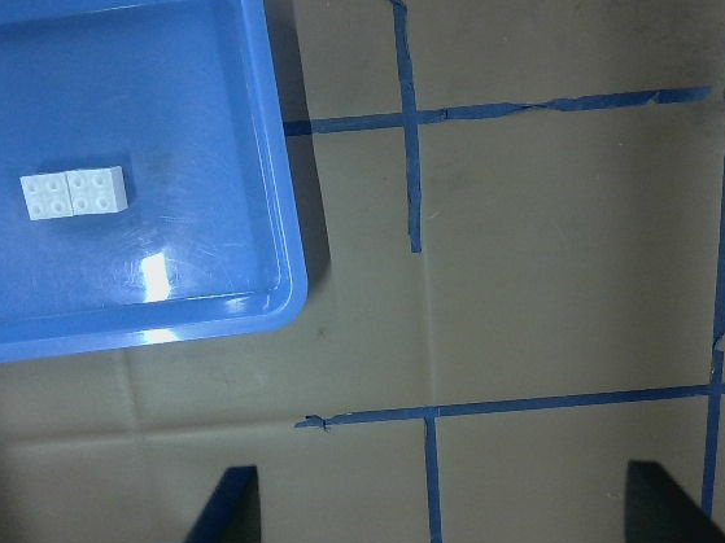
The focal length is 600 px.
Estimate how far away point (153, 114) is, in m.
0.437
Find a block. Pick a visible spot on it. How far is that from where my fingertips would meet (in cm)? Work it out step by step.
Where the fingertips would meet: pixel (439, 480), depth ≈ 16.0 cm
Block: pixel (44, 191), depth ≈ 43.1 cm
Ahead = object depth − fingertip depth = 43.1 − 16.0 = 27.1 cm
Right of the fingertips ≈ -26.6 cm
Down from the fingertips ≈ -10.6 cm
Distance = √(ahead² + right² + down²) = √(27.1² + (-26.6)² + (-10.6)²) = 39.4 cm
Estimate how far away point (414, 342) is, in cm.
48.5
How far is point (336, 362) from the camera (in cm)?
48.8
